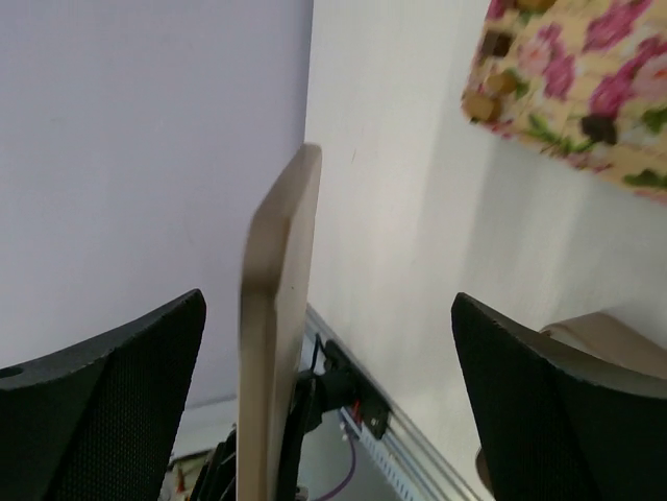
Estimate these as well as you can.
Prompt: How far does the spot at pixel (x=73, y=89) sit from the spot at pixel (x=0, y=243) in mm? Format: JSON
Response: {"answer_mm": 279}

Prompt: Determine whether the spot at pixel (x=145, y=353) is positioned at a distance of less than 200 mm from the camera. Format: JSON
Response: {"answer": true}

Prompt: What's the z-distance of the spot at pixel (x=511, y=193) from the camera in mm? Format: JSON
Response: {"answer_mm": 387}

Prompt: Depth-wise, the spot at pixel (x=220, y=45) or the spot at pixel (x=56, y=476): which comes first? Format: JSON
Response: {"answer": "spot at pixel (x=56, y=476)"}

Prompt: Give the 3D distance separating the spot at pixel (x=49, y=23) and the spot at pixel (x=145, y=353). Measure in mm. Format: JSON
Response: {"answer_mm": 710}

Prompt: the depth at the spot at pixel (x=0, y=243) in mm? Format: JSON
Response: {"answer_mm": 660}

Prompt: So how far away from us is the spot at pixel (x=73, y=89) in this picture in mm? Format: JSON
Response: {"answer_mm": 631}

